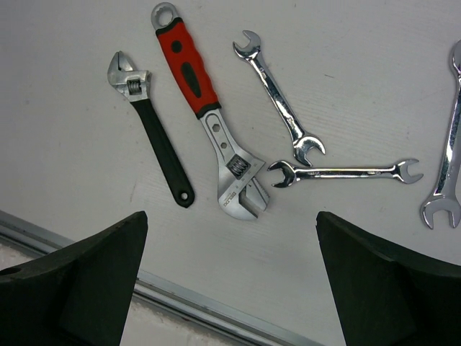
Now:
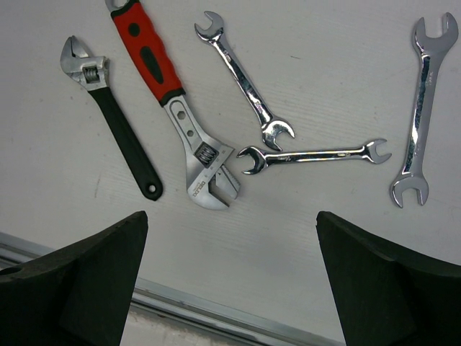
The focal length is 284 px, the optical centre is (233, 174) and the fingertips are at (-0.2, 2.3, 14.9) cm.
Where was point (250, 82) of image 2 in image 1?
[283, 99]
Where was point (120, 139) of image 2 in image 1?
[157, 148]
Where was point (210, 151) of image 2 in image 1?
[242, 163]
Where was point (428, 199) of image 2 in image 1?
[460, 222]
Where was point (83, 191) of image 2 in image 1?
[119, 195]
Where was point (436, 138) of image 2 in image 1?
out of view
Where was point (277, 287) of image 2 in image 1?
[299, 299]
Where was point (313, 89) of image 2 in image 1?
[346, 107]
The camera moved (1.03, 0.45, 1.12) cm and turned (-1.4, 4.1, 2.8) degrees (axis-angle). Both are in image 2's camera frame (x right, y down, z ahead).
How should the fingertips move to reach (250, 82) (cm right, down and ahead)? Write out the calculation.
Match in image 1: (283, 99)
Lens distortion: small
Corrected for the turn = (283, 99) rotated by (1.4, -4.1, -2.8) degrees = (259, 90)
Shift in x = 259 - 250 = 9 px, too small to triangulate
Depth ≈ 28.3 cm
Right of the camera = (x - centre x) · depth / focal length = (250 - 233) · 28.3 / 284 = 1.7 cm
Down from the camera = (y - centre y) · depth / focal length = (82 - 174) · 28.3 / 284 = -9.2 cm
Offset = (right, down, depth) - fingertips = (1.7, -9.2, 28.3) - (-0.2, 2.3, 14.9) = (1.9, -11.5, 13.4) cm
Between the fingers? no
